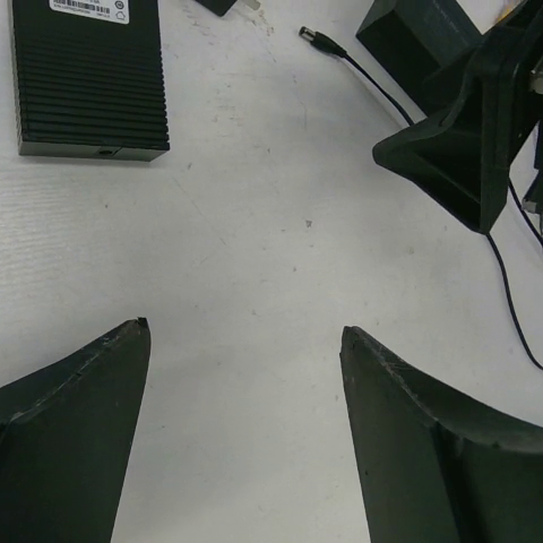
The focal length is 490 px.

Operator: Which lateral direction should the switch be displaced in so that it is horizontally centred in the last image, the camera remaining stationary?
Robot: Right.
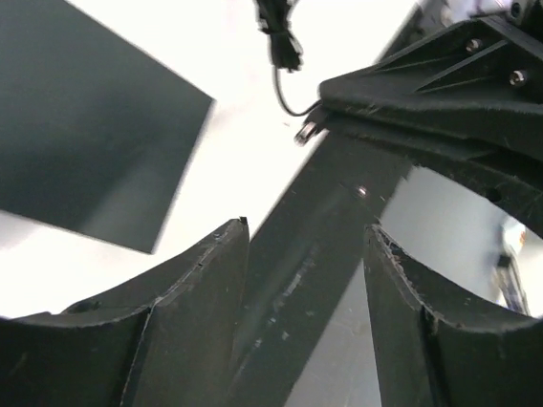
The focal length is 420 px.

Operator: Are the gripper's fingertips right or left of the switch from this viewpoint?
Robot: Right.
